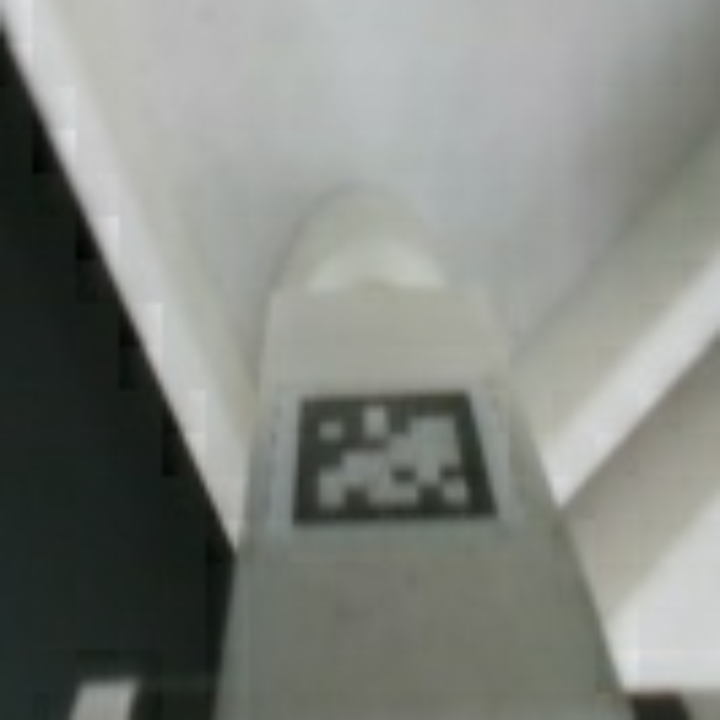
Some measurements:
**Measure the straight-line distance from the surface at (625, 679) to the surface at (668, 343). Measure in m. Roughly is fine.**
0.03

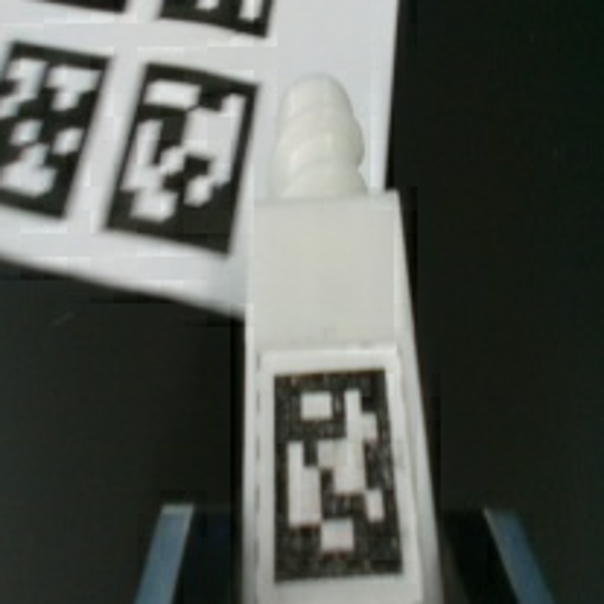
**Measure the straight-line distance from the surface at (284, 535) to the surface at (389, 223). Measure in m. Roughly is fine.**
0.04

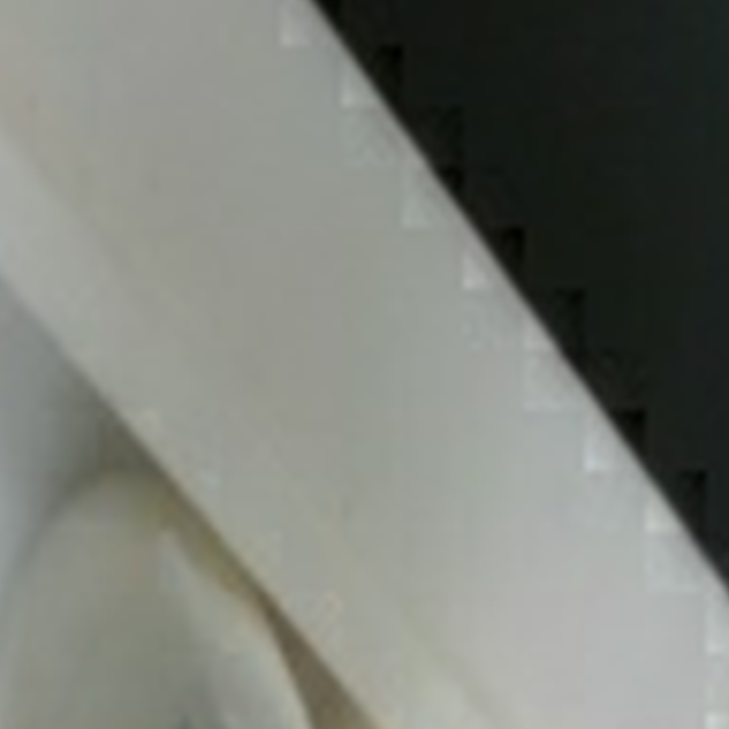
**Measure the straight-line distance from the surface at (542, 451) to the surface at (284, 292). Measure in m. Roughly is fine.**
0.03

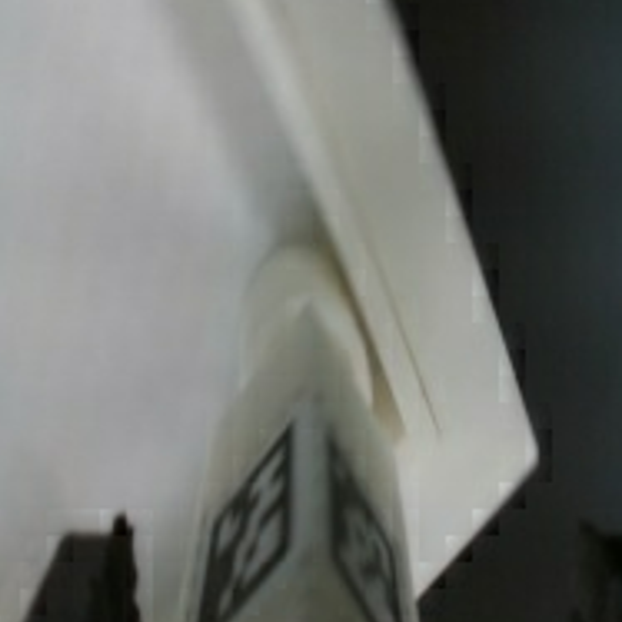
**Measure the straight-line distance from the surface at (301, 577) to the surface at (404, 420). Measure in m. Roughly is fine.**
0.07

